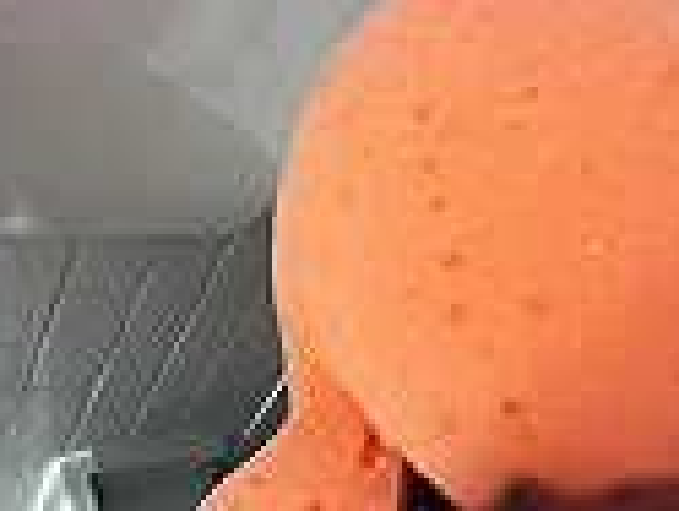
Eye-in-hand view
I want the one farther from the camera, the surface at (138,89) or the surface at (176,323).

surface at (176,323)

Which is closer to the camera if you compare the surface at (236,165) and the surface at (219,448)?

surface at (236,165)

What's the straight distance from the surface at (219,448) over to the surface at (138,89), in millimetres?

766

Distance from camera to the surface at (51,192): does it exceed 700 mm? Reply YES or NO.

NO

Depth to the surface at (209,192), please. [millimetres]

328

Give me the range from the camera to the surface at (127,220). [millimetres]

321

